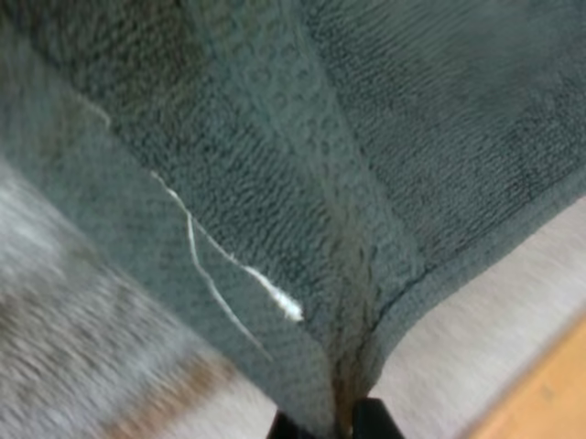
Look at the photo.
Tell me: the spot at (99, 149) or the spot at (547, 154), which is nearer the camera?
The spot at (99, 149).
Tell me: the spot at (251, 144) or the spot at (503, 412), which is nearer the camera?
The spot at (251, 144).
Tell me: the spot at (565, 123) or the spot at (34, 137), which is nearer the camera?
The spot at (34, 137).
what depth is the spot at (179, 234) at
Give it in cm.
10.5 cm.
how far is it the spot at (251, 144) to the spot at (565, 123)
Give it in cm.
8.4 cm.
